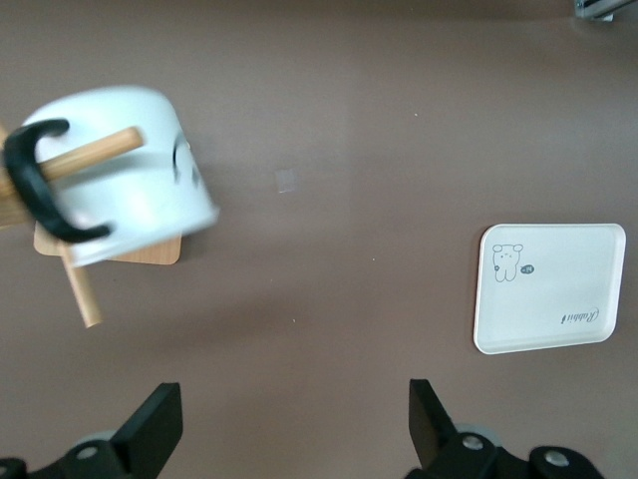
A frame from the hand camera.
Prompt: Find the gripper displacement, left-right and up-down in the camera view, that aligns it with the black loop handle. (in cm)
Response: 12.5 to the left, then 9.5 up

Prompt: What's the distance from my viewpoint to the black loop handle, in cm? Leave out the unit.
Response: 17.3

